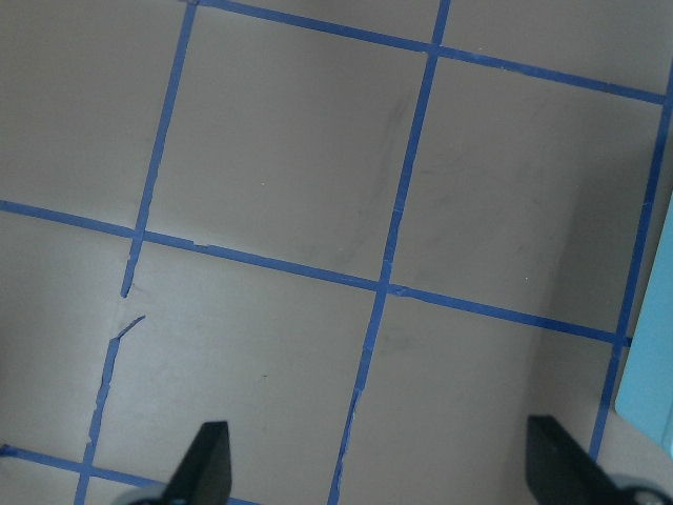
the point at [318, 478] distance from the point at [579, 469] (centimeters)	41.6
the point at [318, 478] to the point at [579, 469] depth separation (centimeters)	37.1
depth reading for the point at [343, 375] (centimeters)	48.4
